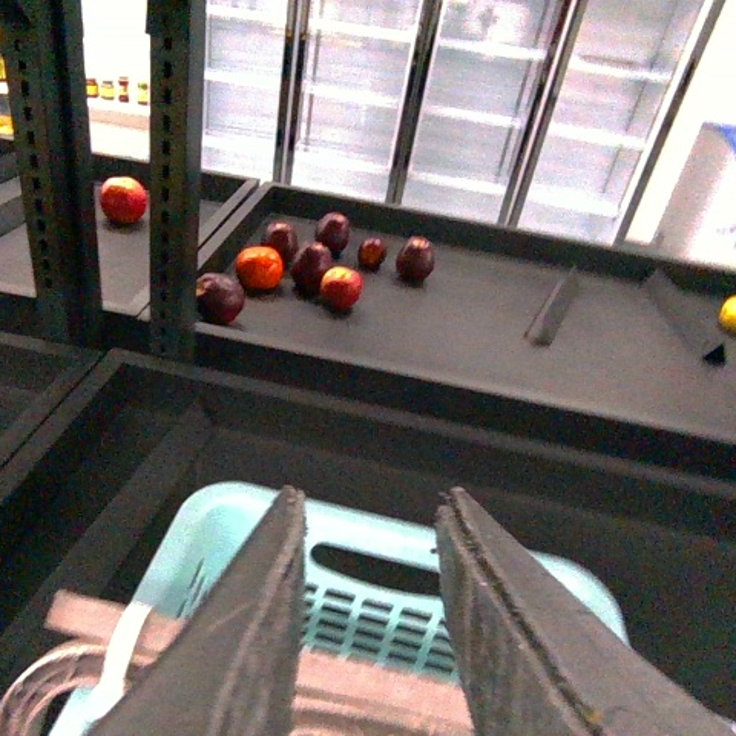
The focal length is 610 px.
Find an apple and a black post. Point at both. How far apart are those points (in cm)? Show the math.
Apple: pixel (341, 287), depth ≈ 103.0 cm
Black post: pixel (42, 31), depth ≈ 59.6 cm
Offset in the image plane ≈ 36.5 cm
Depth offset = 103.0 - 59.6 = 43.4 cm
Total distance = √(offset in the image plane² + depth offset²) = √(36.5² + 43.4²) = 56.7 cm
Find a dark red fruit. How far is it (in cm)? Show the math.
Location: (335, 226)
Edge pixels: (322, 219), (348, 245)
Apparent size = √((348 - 322)² + (245 - 219)²) = 37 px
True size ≈ 7.3 cm
Distance = focal length · true size / apparent size = 610 · 7.3 / 37 = 120.4 cm
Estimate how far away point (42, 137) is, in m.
0.659
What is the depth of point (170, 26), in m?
0.593
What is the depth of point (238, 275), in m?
1.115
